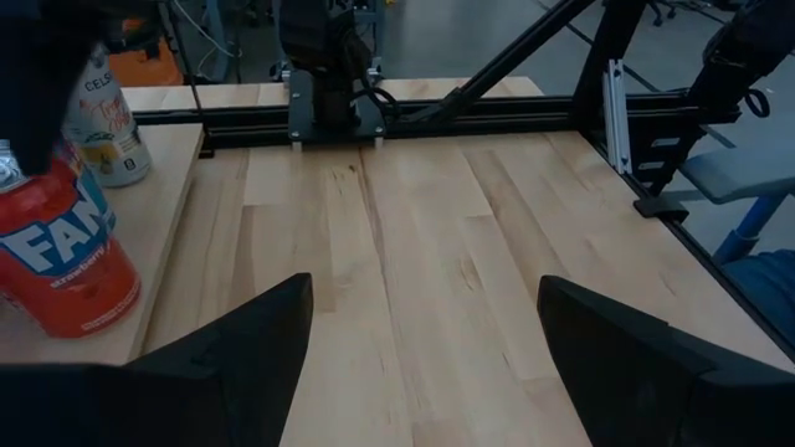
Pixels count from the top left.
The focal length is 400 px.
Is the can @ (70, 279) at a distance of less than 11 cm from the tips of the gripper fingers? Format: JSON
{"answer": false}
